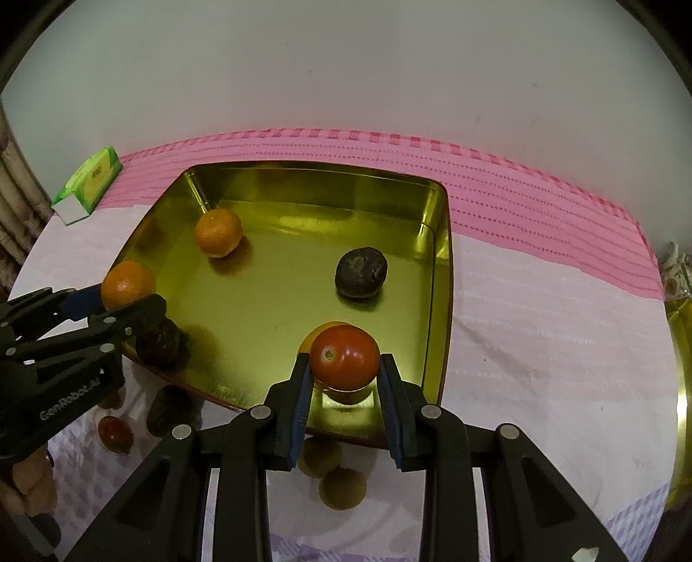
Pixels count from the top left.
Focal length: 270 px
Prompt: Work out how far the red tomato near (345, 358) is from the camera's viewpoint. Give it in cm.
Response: about 10.2 cm

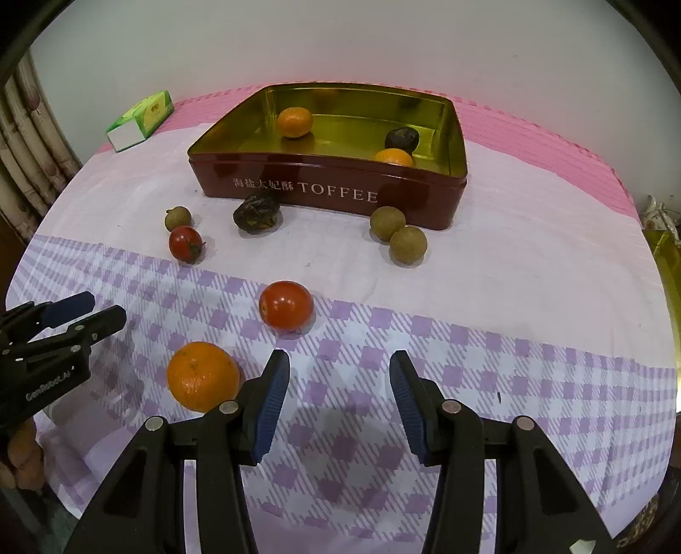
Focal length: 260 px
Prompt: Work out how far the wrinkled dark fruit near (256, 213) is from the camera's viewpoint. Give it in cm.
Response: about 17.5 cm

